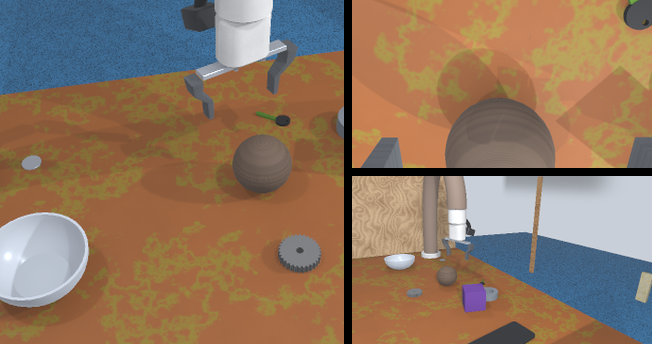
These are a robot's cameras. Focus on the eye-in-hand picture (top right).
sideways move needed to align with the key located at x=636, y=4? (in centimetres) Right: 8.0 cm
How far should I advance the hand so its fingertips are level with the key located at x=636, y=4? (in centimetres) Approximately 8.4 cm
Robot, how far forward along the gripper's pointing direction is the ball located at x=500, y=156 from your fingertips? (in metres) Approximately 0.029 m
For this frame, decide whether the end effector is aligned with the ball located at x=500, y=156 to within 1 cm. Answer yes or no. No
